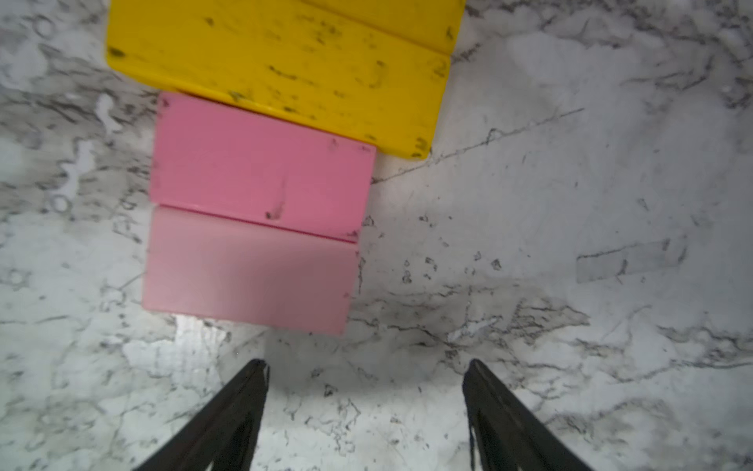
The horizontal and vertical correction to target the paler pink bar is 37 mm to the left and 41 mm up.
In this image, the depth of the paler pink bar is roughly 80 mm.
